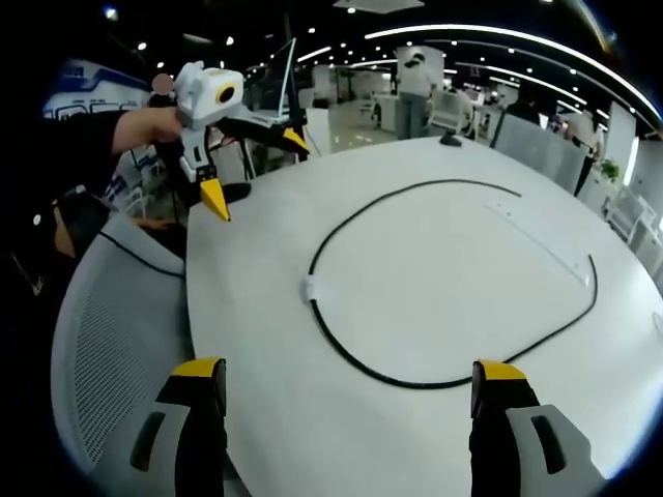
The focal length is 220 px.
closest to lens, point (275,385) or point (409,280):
point (275,385)
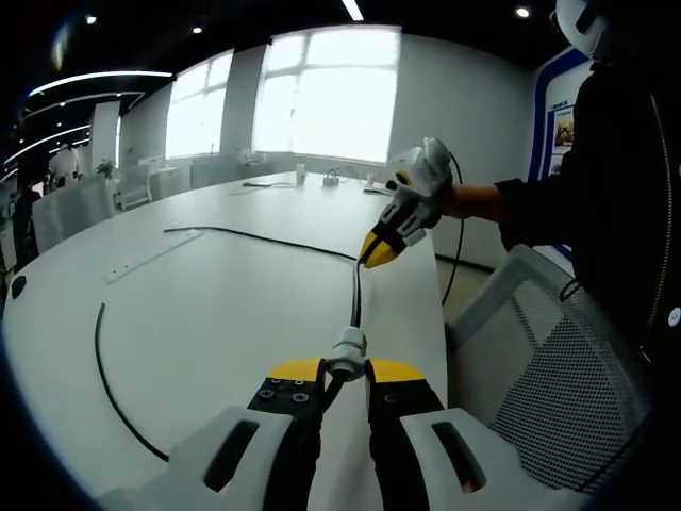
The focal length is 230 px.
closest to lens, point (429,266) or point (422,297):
point (422,297)
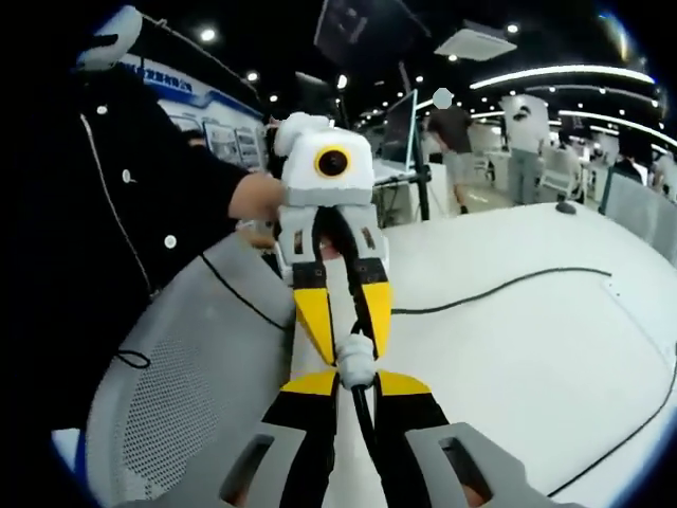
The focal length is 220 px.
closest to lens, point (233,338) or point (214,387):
point (214,387)
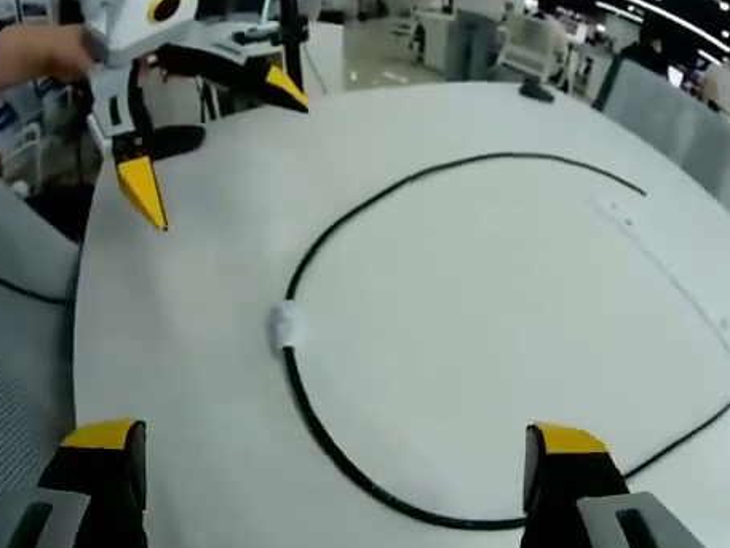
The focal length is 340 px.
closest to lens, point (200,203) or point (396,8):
point (200,203)
